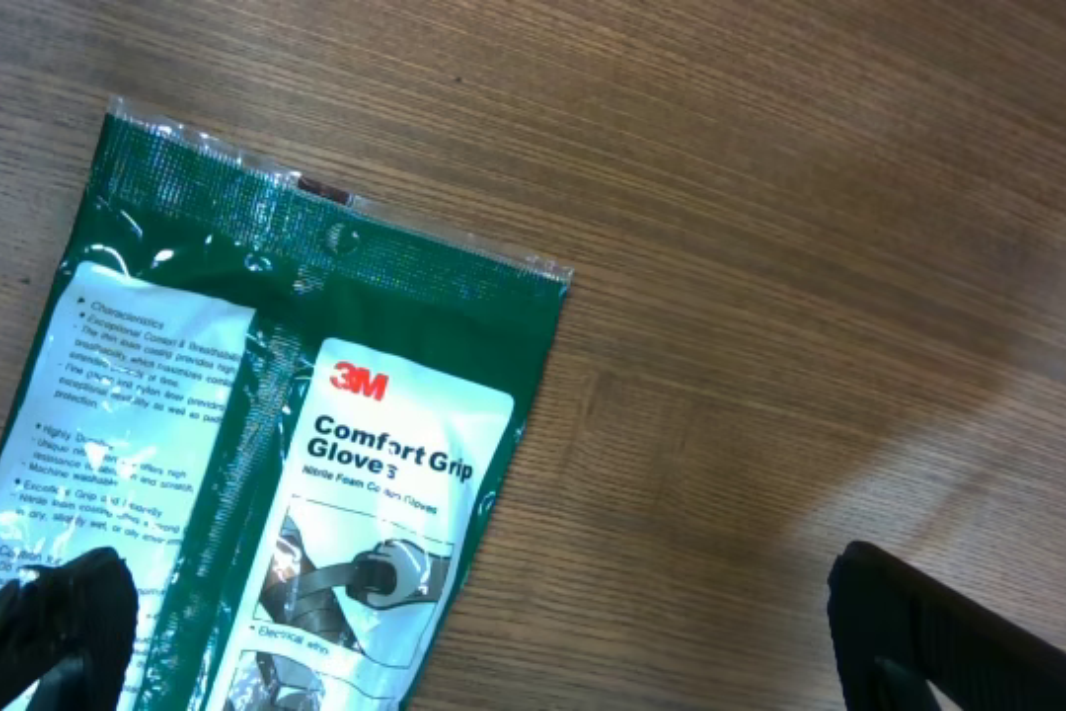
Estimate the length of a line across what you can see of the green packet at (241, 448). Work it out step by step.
Physical span ~ 14.2 cm
Edge pixels: (26, 367), (478, 539)
Span in the image = sqrt((478 - 26)**2 + (539 - 367)**2) = 484 px
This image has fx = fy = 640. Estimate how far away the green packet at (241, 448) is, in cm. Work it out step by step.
Distance = focal length * physical span / span in the image = 640 * 14.2 / 484 = 18.8 cm
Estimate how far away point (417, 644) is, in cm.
20.3
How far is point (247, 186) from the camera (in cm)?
19.6
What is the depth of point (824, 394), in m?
0.238
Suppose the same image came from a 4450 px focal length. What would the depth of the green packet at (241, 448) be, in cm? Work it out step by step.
Distance = focal length * physical span / span in the image = 4450 * 14.2 / 484 = 130.6 cm
